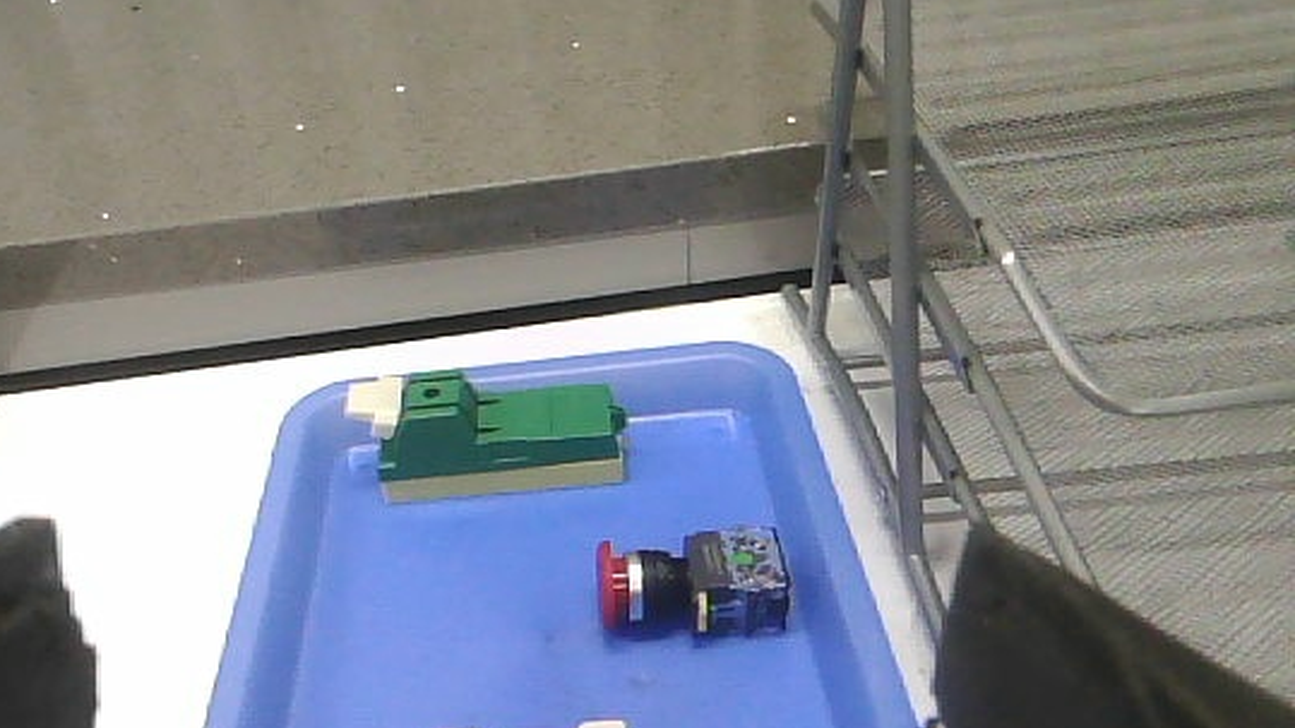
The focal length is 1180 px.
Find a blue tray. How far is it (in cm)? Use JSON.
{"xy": [390, 625], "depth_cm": 51.0}
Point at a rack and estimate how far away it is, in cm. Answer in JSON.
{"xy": [1063, 253], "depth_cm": 41.3}
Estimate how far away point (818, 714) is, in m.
0.45
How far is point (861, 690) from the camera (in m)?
0.43
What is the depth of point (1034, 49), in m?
0.55
